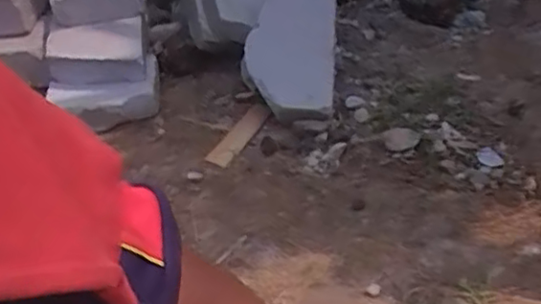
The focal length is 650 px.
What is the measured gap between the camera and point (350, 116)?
54.28 inches

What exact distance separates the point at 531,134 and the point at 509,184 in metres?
0.143

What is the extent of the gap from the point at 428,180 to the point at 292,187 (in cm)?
25.6

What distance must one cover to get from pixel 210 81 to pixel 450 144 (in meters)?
0.602

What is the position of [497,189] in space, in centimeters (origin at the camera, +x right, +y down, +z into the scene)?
(41.0, 6.7, 115.9)

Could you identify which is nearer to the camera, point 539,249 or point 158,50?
point 539,249

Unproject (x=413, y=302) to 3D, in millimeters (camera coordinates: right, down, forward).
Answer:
(213, 224, 961)

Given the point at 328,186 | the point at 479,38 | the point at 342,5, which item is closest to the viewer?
the point at 328,186

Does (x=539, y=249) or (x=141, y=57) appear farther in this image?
(x=141, y=57)

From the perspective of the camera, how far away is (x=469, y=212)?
1.113 meters

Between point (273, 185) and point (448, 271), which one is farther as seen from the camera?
point (273, 185)

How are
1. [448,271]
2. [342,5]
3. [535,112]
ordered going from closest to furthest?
[448,271] → [535,112] → [342,5]

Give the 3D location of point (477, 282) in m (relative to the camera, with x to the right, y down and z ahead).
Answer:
(0.311, 0.196, 0.967)

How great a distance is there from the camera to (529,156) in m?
1.229

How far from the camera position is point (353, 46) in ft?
5.216

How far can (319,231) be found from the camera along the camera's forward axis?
109.3cm

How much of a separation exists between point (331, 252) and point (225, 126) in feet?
1.523

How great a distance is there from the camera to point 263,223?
1.140 metres

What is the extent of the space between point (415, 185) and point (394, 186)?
0.039 m

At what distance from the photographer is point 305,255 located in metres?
1.054

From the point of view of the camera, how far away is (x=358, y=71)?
4.872 feet

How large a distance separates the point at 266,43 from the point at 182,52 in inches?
8.98

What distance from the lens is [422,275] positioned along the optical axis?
996 mm
